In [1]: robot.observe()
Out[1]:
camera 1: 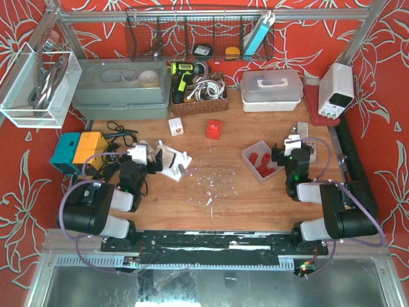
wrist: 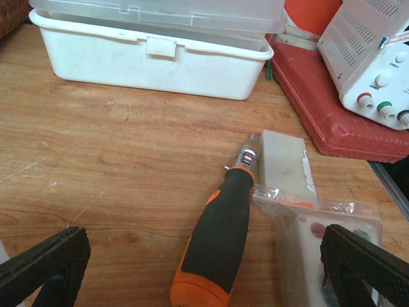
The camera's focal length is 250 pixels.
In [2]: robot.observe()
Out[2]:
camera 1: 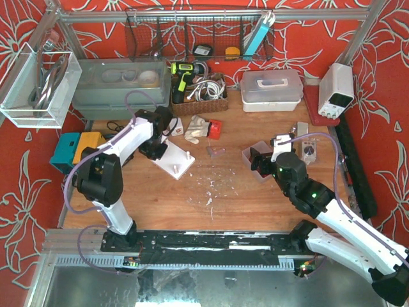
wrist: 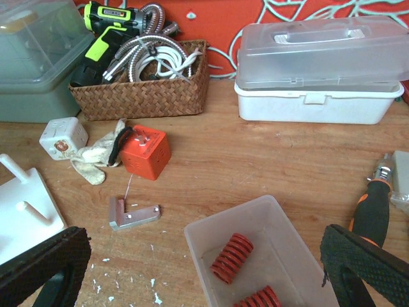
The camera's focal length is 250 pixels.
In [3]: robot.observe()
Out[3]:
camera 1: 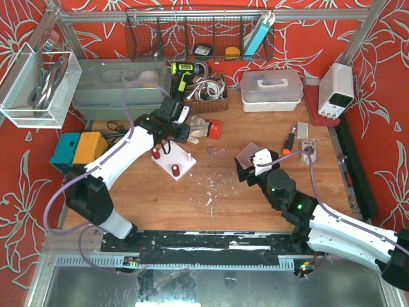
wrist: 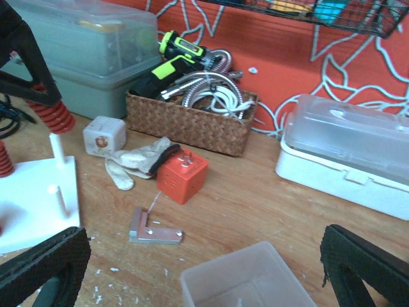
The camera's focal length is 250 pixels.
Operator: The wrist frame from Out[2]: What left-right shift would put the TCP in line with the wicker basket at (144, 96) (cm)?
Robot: 11.9 cm left
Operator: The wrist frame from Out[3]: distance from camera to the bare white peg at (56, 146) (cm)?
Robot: 38.7 cm
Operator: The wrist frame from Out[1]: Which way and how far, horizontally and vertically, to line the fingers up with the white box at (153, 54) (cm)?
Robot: 5.9 cm left, 4.5 cm up
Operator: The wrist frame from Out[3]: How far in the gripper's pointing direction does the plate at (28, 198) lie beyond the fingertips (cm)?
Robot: 20.6 cm
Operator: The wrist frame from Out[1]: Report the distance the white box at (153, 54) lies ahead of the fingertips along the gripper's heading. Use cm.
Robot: 22.3 cm
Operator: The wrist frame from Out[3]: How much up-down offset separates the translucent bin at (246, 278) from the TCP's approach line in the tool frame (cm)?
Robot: 19.7 cm down
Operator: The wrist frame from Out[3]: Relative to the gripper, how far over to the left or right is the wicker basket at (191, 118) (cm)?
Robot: 2.8 cm left
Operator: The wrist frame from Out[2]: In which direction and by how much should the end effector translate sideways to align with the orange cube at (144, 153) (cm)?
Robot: 9.2 cm left
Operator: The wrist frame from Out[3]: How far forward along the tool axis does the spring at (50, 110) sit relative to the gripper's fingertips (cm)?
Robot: 17.7 cm
